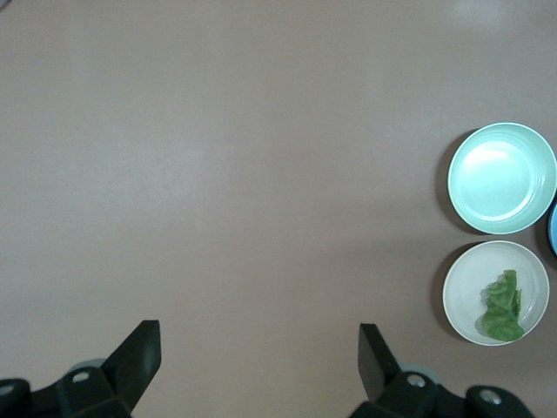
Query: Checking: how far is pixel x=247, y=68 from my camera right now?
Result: about 595 millimeters
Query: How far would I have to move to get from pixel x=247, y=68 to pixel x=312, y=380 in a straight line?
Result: about 590 millimeters
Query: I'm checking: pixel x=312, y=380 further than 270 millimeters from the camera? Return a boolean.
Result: true
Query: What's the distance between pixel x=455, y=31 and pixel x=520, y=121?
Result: about 202 millimeters
